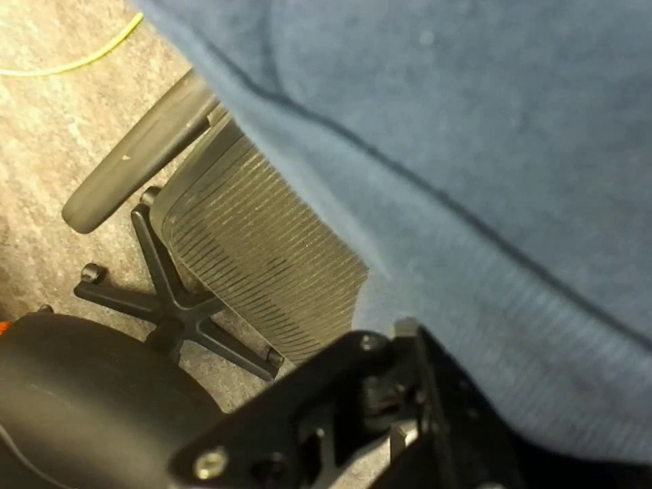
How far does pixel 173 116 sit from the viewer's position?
1.245 ft

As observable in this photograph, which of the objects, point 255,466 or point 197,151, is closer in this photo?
point 255,466

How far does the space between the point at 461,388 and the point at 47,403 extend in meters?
0.857

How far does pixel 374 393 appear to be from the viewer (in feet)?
0.380

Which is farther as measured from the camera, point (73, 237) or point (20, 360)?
point (73, 237)

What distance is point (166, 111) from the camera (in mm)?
378

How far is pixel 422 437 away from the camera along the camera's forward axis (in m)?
0.093

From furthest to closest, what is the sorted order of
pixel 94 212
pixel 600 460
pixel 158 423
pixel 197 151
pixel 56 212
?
pixel 56 212 → pixel 158 423 → pixel 197 151 → pixel 94 212 → pixel 600 460

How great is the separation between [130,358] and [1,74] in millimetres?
760

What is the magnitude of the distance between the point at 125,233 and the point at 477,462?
139.0cm

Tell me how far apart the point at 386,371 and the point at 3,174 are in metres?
1.508

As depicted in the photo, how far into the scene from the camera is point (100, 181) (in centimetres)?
43.6

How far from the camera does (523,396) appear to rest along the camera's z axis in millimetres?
88

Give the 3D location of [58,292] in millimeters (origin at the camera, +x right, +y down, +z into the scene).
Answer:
(-777, 140, 1525)

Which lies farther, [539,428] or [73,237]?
[73,237]

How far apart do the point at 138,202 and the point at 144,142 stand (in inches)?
35.12

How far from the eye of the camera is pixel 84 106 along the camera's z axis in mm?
1186

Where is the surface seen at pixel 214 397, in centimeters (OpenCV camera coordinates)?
(-35.2, 49.1, 162.7)

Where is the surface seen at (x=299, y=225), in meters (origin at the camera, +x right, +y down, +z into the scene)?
(-0.035, -0.026, 0.698)

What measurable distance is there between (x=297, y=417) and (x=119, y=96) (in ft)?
3.947

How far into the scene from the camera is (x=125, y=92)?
3.738 feet

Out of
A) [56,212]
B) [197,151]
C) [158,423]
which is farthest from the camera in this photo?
[56,212]

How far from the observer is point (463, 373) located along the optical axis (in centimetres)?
10.0
